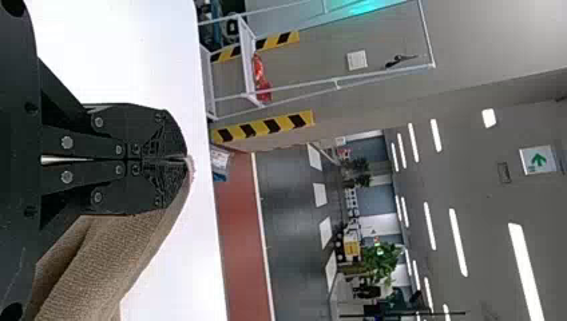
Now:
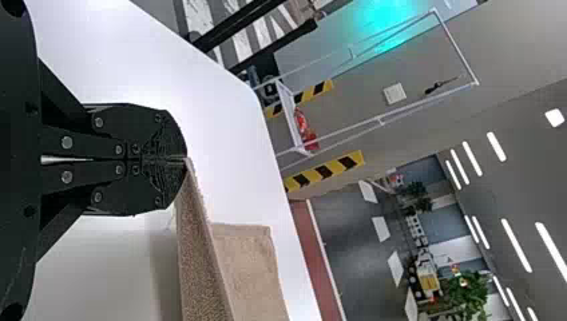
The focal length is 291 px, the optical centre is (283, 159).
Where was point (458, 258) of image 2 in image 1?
[380, 231]
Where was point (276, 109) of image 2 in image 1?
[235, 50]
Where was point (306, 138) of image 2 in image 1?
[260, 87]
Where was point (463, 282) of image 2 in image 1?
[380, 252]
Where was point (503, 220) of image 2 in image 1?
[425, 203]
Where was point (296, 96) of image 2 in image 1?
[258, 42]
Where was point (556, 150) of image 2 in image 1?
[482, 148]
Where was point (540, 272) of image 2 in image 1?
[442, 251]
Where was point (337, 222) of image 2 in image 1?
[278, 181]
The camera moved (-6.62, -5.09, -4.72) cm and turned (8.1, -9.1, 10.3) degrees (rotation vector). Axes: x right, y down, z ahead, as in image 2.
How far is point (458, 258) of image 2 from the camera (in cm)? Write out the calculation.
In image 1: (380, 231)
Lens distortion: small
Without the rotation = (380, 231) rotated by (-8.1, 9.1, -10.3) degrees = (457, 258)
Disparity in x = 457 − 458 = -1 px, too small to triangulate
Depth by eye ≈ 1281.8 cm
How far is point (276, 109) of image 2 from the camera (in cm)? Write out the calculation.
In image 1: (235, 50)
Lens distortion: small
Without the rotation = (235, 50) rotated by (-8.1, 9.1, -10.3) degrees = (268, 102)
Disparity in x = 268 − 276 = -8 px, too small to triangulate
Depth by eye ≈ 239.9 cm
